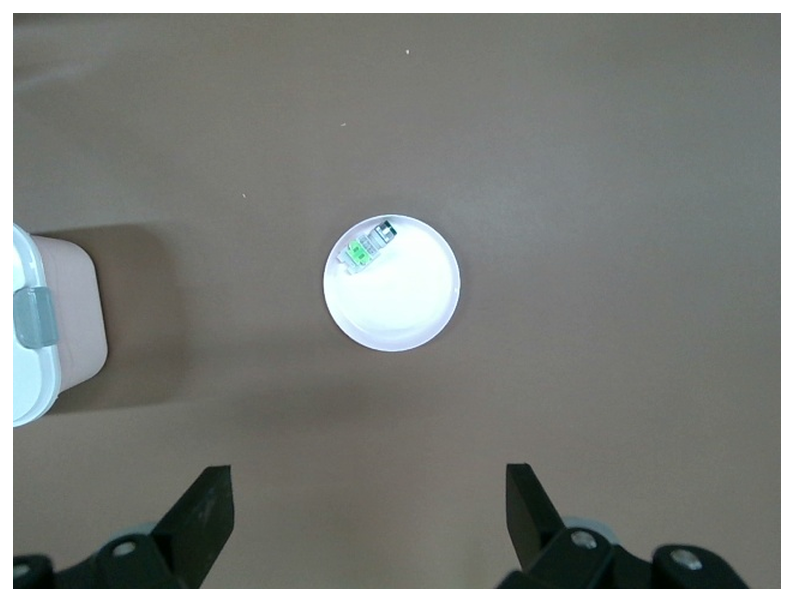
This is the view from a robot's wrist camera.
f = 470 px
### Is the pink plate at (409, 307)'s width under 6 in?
Nope

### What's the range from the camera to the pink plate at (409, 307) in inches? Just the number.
25.4

